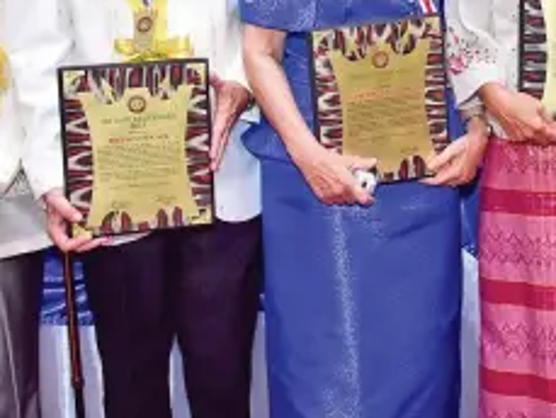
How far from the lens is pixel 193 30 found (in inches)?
97.7

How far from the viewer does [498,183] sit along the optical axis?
98.9 inches

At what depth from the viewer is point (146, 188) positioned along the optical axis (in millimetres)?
2442

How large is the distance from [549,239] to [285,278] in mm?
519

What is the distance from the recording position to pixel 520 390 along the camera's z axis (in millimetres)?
2574

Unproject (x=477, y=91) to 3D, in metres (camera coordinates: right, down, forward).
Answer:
(0.36, -0.22, 2.43)

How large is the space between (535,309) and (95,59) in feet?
3.06

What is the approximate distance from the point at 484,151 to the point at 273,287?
0.49 metres

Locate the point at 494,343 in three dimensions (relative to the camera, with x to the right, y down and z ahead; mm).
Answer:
(418, 264, 2587)

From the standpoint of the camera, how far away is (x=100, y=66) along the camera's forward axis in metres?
2.38

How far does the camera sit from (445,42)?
2.47m

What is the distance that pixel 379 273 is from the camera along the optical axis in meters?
2.55

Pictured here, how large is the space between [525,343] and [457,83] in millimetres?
522

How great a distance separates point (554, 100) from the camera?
238 centimetres

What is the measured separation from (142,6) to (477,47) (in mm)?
608

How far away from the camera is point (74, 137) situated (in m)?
2.41

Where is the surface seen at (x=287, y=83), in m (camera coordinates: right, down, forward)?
(0.02, -0.23, 2.47)

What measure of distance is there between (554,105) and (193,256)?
78 cm
